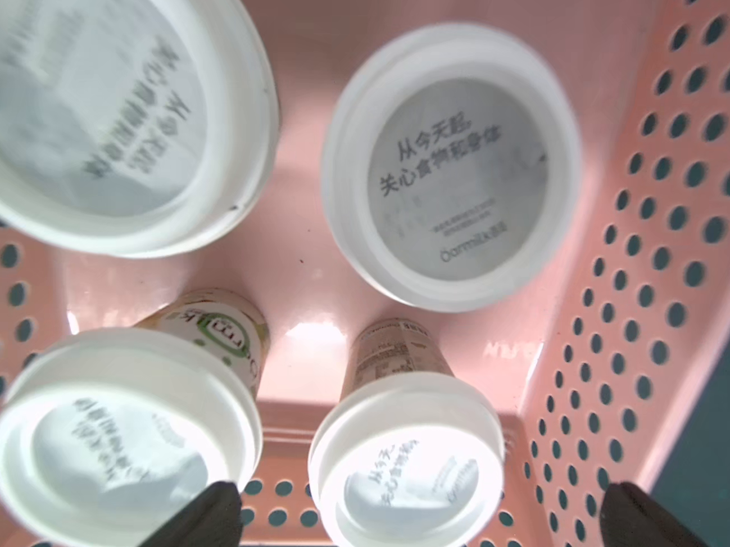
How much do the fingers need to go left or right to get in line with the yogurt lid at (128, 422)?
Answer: 8.9 cm left
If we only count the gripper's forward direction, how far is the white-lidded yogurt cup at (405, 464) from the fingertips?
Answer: about 2.7 cm
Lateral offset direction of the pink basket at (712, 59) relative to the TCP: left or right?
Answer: right
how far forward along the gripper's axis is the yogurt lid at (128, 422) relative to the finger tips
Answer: about 2.4 cm
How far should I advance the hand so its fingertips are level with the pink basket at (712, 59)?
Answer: about 10.0 cm
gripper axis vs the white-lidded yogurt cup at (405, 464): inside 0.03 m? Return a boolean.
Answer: true
